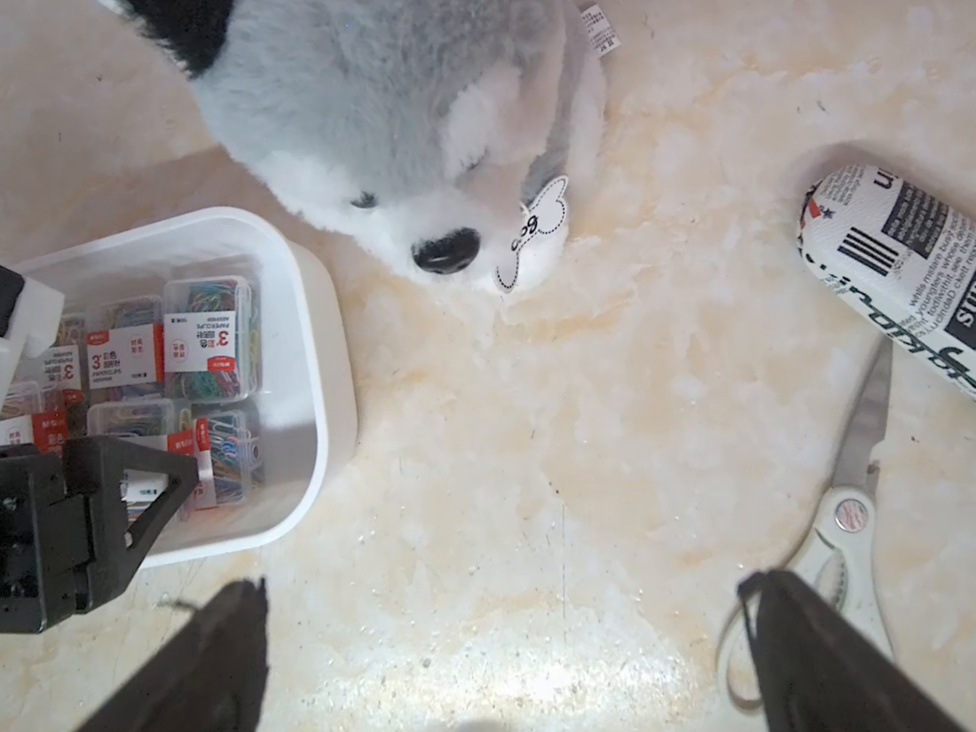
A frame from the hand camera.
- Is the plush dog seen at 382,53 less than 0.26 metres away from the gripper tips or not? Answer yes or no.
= Yes
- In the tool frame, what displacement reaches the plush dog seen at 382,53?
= 0.031 metres to the left / 0.070 metres up / 0.091 metres forward
